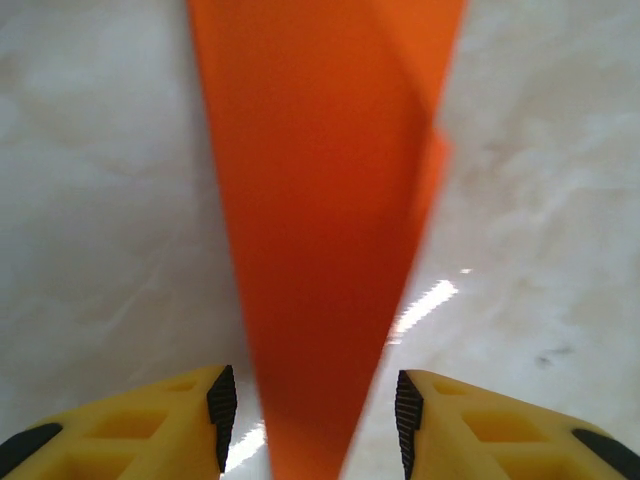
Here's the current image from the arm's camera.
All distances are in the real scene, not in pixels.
The distance from pixel (402, 98) to pixel (152, 25) is 2.5 inches.
Measured in 3D, the distance from pixel (358, 301) to pixel (332, 310) is 0.3 inches.
In camera coordinates, pixel (152, 25) has a depth of 3.5 inches.
Relative to the camera, pixel (348, 103) sits at a depth of 4.0 inches.
